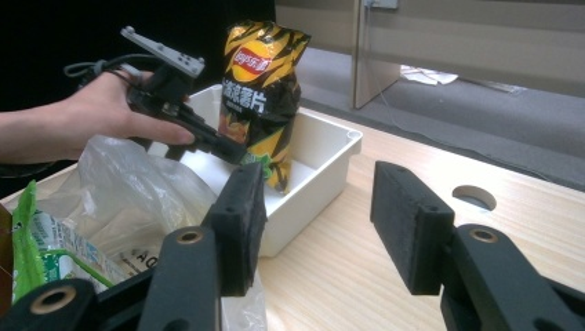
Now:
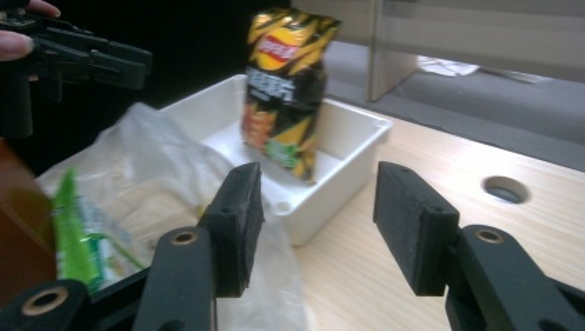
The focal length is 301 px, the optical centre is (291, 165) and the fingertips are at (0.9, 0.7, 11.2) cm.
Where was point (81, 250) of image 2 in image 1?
[37, 268]
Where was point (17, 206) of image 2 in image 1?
out of view
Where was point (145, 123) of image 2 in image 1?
[104, 153]
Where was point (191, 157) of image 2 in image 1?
[152, 182]
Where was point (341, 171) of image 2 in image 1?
[315, 181]
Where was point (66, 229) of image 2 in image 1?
[23, 246]
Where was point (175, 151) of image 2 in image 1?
[135, 177]
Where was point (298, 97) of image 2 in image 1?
[270, 109]
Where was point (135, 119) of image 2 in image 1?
[94, 150]
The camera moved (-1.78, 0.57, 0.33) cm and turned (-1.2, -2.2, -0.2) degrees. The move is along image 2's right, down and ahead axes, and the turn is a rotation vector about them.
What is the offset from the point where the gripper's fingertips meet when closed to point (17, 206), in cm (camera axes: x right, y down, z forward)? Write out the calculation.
Same point in image 1: out of view, so can't triangulate
Depth by eye ≈ 18.2 cm
Right of the camera ≈ -16.8 cm
Down from the camera ≈ 2.5 cm
Offset = (right, down, depth) - fingertips = (-16.8, 2.5, 18.2) - (0.9, 0.7, 11.2) = (-17.7, 1.8, 7.0) cm
Would the fingertips close on that exact spot? no
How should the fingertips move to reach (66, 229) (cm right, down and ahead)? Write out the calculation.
Same point in image 1: (23, 246)
Lens distortion: small
With the camera's turn undone = (23, 246) rotated by (1.2, 2.2, 0.2) degrees = (44, 236)
Disparity in x = 44 - 66 = -22 px
Pixels from centre = 44 - 291 = -247 px
Depth = (focal length · move right - pixels from centre · move ahead) / disparity = (301 · (-1.78) - (-247) · 0.33) / (-22) = (-535.78 - (-81.51)) / (-22) = -454.27 / (-22) = 20.6 cm
Right of the camera ≈ -15.6 cm
Down from the camera ≈ 4.4 cm
Offset = (right, down, depth) - fingertips = (-15.6, 4.4, 20.6) - (0.9, 0.7, 11.2) = (-16.5, 3.7, 9.4) cm
Would the fingertips close on that exact spot? no
